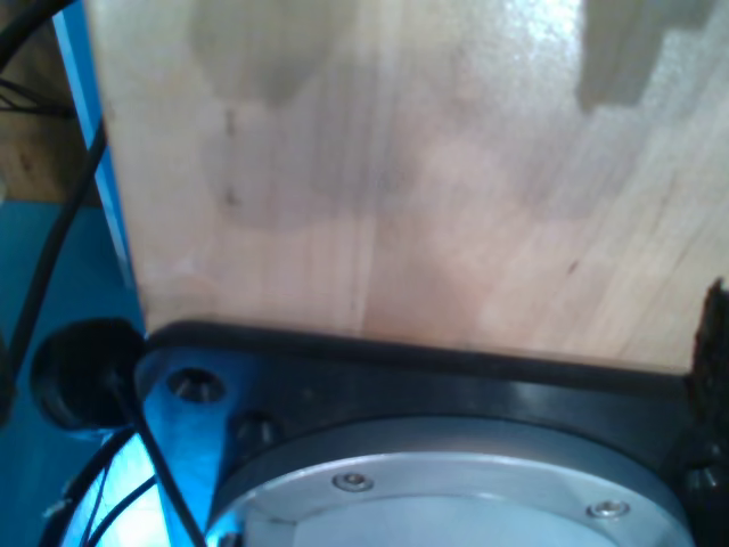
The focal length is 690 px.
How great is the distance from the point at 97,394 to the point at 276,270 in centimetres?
5.1

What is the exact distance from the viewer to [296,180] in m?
0.110

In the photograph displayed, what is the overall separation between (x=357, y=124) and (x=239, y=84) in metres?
0.018

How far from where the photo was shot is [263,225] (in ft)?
0.386

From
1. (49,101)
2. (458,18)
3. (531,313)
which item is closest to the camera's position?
(458,18)

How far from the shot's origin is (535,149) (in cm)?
10.3

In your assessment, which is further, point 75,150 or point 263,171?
point 75,150

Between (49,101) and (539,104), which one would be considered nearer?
(539,104)

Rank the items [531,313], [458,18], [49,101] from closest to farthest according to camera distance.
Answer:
[458,18] < [531,313] < [49,101]

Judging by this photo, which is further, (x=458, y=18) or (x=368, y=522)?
(x=368, y=522)

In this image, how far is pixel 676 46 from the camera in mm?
91

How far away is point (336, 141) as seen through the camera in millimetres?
105

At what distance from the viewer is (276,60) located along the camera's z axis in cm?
9.7

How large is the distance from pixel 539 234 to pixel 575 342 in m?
0.028

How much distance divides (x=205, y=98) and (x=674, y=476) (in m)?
0.126

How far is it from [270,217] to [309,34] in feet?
0.108

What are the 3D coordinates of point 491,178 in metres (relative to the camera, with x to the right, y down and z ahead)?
(0.020, -0.015, 0.108)

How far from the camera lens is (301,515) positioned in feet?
0.497

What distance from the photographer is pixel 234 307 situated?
5.21 inches

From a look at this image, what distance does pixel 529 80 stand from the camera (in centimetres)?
9.6

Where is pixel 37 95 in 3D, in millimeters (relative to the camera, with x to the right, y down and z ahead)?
(-519, -292, 1119)

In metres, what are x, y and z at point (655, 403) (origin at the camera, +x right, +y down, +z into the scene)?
(0.057, 0.024, 0.135)

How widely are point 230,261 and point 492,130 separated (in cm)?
5.2
